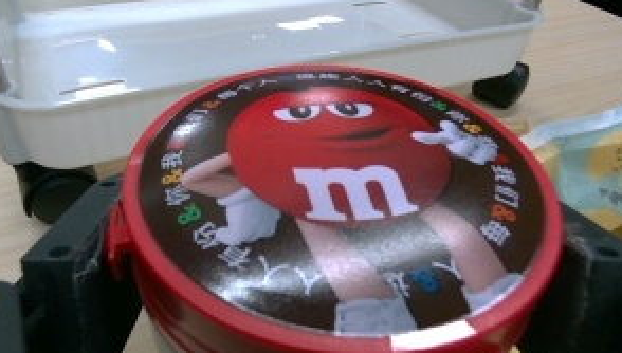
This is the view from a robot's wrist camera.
**Question:** What is the depth value of the spot at pixel (348, 168)? No need to be exact. Write numbers in words.
**Answer:** Eight centimetres

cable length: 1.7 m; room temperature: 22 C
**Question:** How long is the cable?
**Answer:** 1.7 m

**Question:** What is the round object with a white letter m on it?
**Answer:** It is a container with a red-rimmed lid showing a red M&M's character.

**Question:** From this vantage point, how far off is the red lid @ (339, 197)? No need to be exact. Write numbers in words.
**Answer:** Seven centimetres

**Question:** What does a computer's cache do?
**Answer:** It keeps frequently used data close at hand so it can be accessed faster.

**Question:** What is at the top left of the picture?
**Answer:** It is a white plastic tray-like object with black wheels.

**Question:** Say the depth of the spot at pixel (102, 100). No need to be exact. Write numbers in words.
**Answer:** Eighteen centimetres

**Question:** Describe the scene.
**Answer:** A round container with a red rim and a cartoon candy character on its lid sits between dark gripper jaws. Behind it is a white plastic tray-like object on black wheels, and a light blue and yellow package lies to the right. Everything rests on a light wood-coloured surface.

**Question:** What is the depth value of the spot at pixel (430, 64)? No need to be exact. Write numbers in words.
**Answer:** Twenty-seven centimetres

